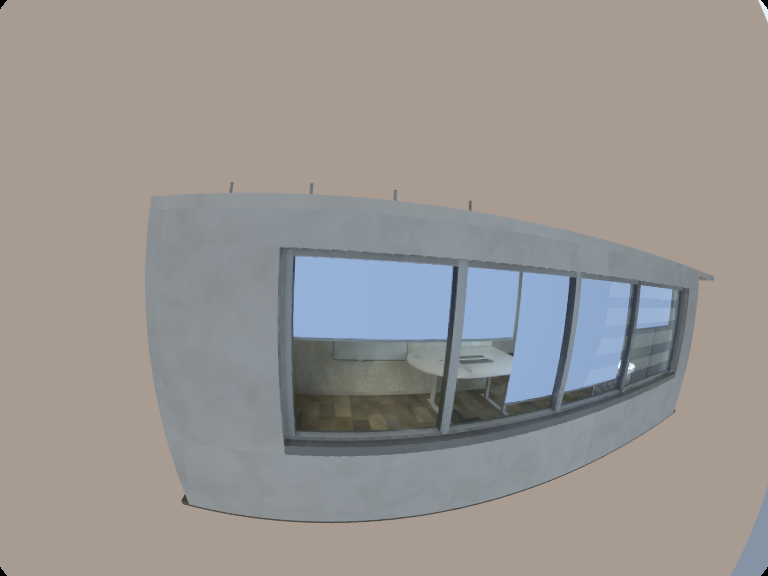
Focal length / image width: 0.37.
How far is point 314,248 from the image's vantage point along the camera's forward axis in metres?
1.755

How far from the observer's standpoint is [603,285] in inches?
99.52

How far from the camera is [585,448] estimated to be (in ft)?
8.026

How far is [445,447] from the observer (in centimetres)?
205.1

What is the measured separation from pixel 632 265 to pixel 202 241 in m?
4.032

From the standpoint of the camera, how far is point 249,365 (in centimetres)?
173.3

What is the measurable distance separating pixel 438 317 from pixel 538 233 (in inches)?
41.97

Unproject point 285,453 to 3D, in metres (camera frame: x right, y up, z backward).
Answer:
(-0.743, -1.248, -1.821)

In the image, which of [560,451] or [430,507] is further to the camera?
[560,451]

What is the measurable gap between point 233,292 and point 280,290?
0.320 metres

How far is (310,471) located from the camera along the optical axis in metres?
1.867

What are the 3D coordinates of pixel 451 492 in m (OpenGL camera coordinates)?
(0.622, -1.886, -2.120)

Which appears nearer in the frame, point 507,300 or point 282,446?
point 282,446

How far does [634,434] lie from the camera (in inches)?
106.83

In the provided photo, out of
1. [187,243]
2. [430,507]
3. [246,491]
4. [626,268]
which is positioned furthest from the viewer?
[626,268]

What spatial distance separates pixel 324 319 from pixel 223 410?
3.394 ft

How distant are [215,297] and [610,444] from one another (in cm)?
471.2

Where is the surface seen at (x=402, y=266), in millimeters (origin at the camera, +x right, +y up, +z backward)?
(136, 158, -2101)

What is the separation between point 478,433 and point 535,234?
1.719 meters

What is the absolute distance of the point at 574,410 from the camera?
2.368m

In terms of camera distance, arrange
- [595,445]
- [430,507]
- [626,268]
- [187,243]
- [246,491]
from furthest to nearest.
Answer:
[595,445]
[626,268]
[430,507]
[246,491]
[187,243]

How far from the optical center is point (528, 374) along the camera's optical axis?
7.892 ft

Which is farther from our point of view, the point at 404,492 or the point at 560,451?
the point at 560,451
